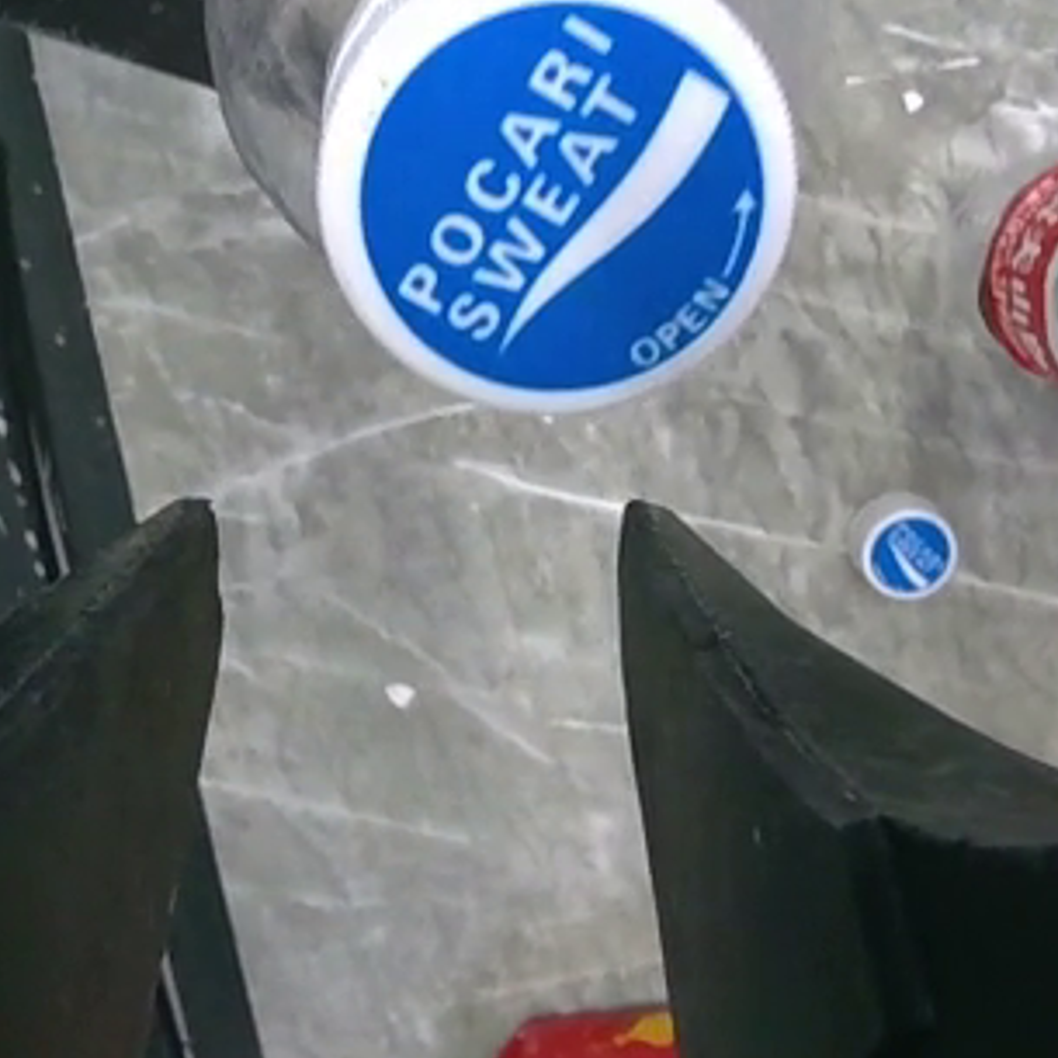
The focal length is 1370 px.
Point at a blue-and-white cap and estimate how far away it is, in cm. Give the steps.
Position in the image: (556, 130)
Edge pixels: (320, 157), (792, 157)
Size in pixels = 792 - 320 = 472 px
Physical size ≈ 2.8 cm
Distance = focal length × physical size / size in pixels = 1370 × 2.8 / 472 = 8.1 cm
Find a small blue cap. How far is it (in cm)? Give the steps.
Position in the image: (903, 539)
Edge pixels: (882, 499), (930, 596)
Size in pixels = √((930 - 882)² + (596 - 499)²) = 108 px
Physical size ≈ 3.2 cm
Distance = focal length × physical size / size in pixels = 1370 × 3.2 / 108 = 40.6 cm
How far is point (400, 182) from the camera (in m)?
0.081
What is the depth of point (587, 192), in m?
0.081
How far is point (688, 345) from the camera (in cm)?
8.6
